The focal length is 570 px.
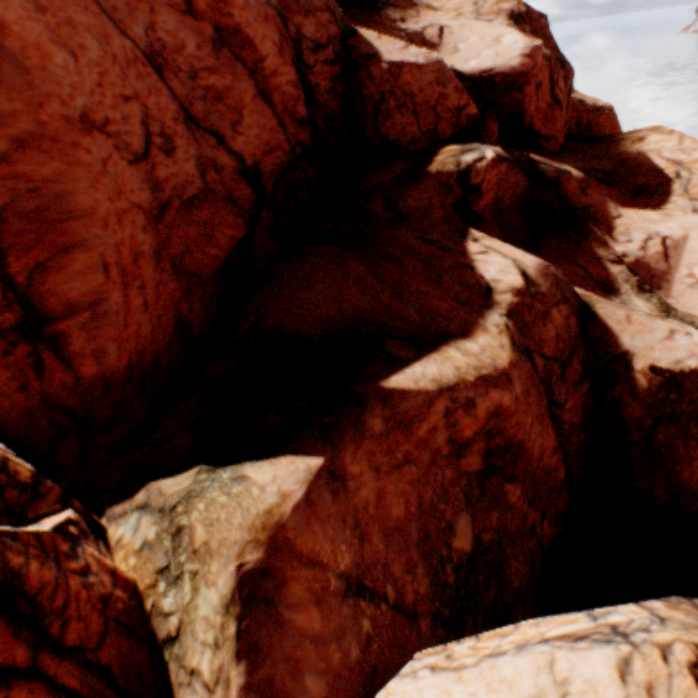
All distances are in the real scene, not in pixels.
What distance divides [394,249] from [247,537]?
11.3 meters

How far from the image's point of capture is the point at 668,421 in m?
16.9

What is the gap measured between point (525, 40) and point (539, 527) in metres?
22.2

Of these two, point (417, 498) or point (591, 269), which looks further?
point (591, 269)

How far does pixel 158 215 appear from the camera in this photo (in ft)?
51.1

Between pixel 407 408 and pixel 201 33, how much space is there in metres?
14.5

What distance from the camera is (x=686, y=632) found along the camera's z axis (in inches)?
249

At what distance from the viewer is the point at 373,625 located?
9529 millimetres

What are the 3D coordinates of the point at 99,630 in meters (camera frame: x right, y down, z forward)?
(-3.12, 3.49, 8.26)

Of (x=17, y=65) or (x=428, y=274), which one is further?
(x=428, y=274)

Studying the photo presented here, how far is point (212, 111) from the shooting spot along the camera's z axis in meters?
18.3

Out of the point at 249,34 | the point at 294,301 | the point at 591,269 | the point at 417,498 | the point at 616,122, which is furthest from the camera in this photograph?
the point at 616,122

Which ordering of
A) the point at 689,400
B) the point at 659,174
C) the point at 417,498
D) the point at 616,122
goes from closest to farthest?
the point at 417,498, the point at 689,400, the point at 659,174, the point at 616,122

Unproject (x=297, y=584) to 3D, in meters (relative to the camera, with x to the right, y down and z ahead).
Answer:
(-0.65, 3.19, 8.68)

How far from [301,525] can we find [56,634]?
3.20 meters

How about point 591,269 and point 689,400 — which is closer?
point 689,400

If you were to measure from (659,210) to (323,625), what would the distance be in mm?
22373

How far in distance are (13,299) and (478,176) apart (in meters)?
14.9

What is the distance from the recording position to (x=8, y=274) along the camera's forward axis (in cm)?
1178

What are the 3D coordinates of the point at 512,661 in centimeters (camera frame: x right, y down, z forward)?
(183, 333, 672)

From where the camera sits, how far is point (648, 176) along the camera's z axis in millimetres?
25095

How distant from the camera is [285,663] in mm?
8028

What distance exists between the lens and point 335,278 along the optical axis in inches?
649
